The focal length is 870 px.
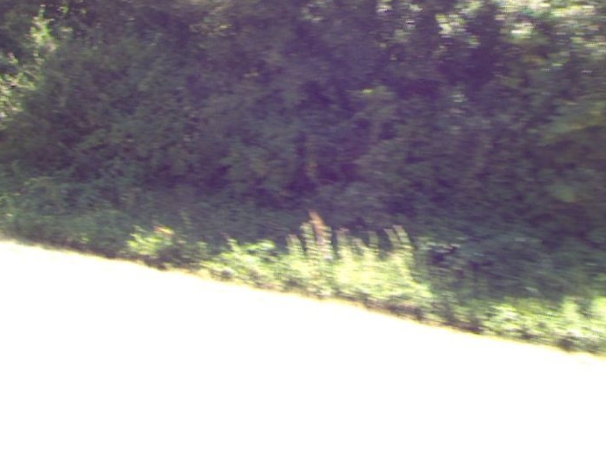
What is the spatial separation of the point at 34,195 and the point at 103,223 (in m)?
3.29

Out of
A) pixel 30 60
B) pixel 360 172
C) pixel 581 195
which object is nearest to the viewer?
pixel 581 195

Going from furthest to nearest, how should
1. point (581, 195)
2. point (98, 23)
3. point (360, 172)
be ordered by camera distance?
1. point (98, 23)
2. point (360, 172)
3. point (581, 195)

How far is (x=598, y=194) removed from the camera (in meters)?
17.4

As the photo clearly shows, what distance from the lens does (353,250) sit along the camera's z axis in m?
17.4

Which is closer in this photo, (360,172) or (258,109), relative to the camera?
(360,172)

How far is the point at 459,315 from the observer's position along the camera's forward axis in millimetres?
14968

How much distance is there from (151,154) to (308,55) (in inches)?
197

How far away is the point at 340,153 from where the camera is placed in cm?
1963

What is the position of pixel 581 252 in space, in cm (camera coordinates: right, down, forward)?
(529, 48, 1640)

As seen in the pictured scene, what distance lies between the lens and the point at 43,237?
20717mm

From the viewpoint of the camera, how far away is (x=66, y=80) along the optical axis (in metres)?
22.8

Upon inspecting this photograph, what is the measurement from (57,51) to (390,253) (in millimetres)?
11367

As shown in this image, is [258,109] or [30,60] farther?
[30,60]

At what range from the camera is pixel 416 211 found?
18.9 metres

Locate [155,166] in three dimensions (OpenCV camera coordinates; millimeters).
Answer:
(-3768, -1484, 22111)

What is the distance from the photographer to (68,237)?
65.9ft

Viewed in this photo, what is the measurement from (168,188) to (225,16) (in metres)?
4.78

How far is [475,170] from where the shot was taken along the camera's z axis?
18.5 m

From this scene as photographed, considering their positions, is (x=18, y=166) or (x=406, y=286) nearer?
(x=406, y=286)

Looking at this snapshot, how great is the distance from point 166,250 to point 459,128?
6.68m

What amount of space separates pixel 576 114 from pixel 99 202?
11.8 m

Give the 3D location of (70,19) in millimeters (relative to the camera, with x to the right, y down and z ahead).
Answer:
(-7268, -6235, 27011)
